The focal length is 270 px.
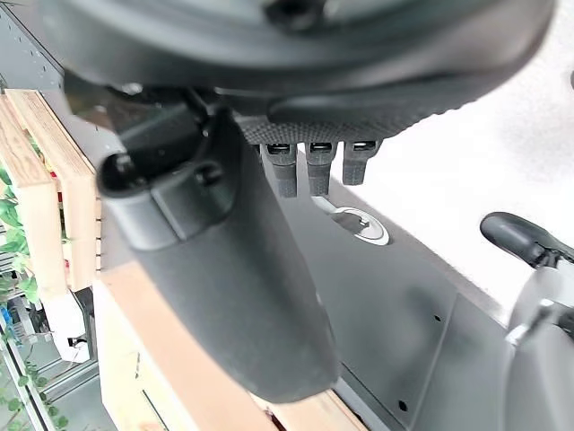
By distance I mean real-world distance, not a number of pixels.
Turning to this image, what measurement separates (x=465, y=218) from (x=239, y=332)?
0.62 meters

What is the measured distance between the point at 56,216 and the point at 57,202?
3.2cm

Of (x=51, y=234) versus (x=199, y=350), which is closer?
(x=199, y=350)

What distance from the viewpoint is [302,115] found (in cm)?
6.1

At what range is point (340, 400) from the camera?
315 mm

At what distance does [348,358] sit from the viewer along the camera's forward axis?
1.117ft

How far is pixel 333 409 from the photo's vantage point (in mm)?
306

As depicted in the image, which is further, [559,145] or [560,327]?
[559,145]

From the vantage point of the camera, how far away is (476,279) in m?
0.56

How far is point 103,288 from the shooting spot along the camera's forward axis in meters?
0.33

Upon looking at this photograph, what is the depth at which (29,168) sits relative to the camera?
540 millimetres

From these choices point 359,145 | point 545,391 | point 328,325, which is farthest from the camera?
point 545,391

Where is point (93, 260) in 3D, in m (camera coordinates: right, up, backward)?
(-0.478, -0.096, -0.678)

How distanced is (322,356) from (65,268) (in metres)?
0.77

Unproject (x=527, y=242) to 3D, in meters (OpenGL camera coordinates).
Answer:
(0.435, -0.037, -0.483)

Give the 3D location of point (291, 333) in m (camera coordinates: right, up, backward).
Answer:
(0.002, -0.029, -0.070)

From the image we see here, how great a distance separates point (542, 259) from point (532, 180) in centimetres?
14.0

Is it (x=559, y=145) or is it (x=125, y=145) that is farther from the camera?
(x=559, y=145)

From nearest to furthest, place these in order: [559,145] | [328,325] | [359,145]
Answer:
[328,325]
[359,145]
[559,145]

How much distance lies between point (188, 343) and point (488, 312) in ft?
1.93

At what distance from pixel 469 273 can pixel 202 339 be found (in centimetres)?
65.1

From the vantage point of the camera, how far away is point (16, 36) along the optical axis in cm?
67.9

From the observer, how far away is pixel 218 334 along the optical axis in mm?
64
